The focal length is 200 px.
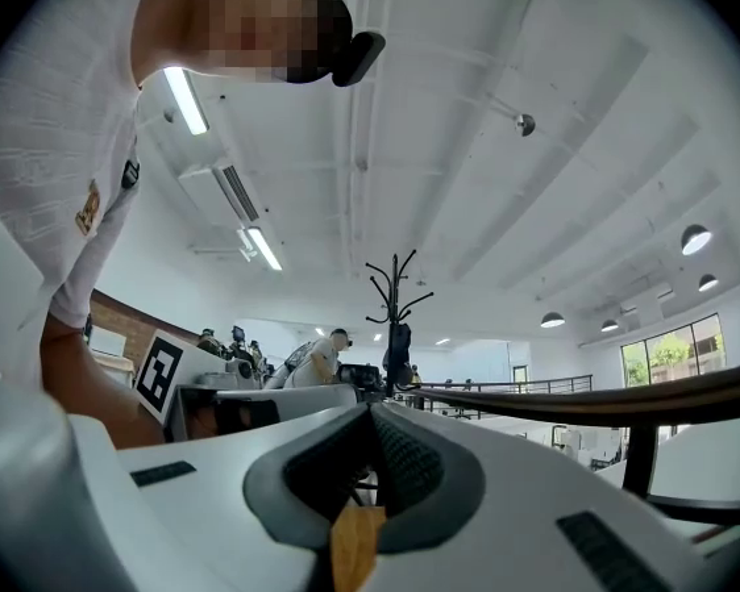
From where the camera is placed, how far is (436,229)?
388.8cm

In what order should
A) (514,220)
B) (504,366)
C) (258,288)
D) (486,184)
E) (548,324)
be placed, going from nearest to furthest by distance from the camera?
(486,184), (514,220), (548,324), (258,288), (504,366)

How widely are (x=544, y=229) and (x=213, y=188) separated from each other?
18.919ft

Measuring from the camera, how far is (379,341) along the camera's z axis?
5315mm

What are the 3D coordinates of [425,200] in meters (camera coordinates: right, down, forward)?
(0.990, -1.693, 3.280)

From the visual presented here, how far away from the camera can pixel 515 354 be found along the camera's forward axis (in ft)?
18.55

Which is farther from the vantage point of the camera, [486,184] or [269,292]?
[269,292]

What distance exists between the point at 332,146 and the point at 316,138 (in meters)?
0.24

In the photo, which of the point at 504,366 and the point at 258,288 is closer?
the point at 258,288

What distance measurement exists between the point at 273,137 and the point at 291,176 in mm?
669

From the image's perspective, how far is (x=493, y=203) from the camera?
310.4cm

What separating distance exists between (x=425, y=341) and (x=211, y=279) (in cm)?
579.9

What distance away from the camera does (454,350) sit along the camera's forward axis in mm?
5805

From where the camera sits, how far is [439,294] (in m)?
5.35

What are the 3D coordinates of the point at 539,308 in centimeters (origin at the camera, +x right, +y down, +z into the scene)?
(558.4, 37.3, 542.7)

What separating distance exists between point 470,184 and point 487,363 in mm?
5394

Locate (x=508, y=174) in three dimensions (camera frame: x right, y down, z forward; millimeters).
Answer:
(2213, -1957, 2536)

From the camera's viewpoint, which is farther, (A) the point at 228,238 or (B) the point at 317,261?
(B) the point at 317,261

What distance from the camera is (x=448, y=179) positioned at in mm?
2767

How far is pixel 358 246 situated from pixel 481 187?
2.57 meters

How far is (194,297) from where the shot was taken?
3.43 m

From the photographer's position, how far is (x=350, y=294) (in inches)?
204.30

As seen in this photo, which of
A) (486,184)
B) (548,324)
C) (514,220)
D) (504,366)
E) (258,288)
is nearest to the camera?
(486,184)
